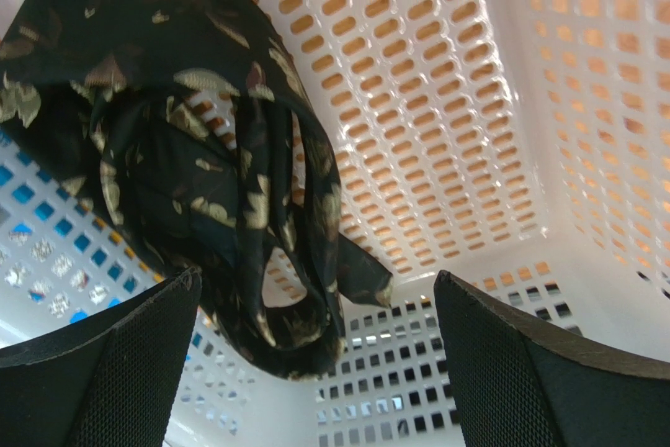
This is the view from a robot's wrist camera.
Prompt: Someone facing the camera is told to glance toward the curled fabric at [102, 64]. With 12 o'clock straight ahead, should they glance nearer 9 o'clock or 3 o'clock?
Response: 3 o'clock

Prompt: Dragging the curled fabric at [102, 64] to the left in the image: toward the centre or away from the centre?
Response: away from the centre

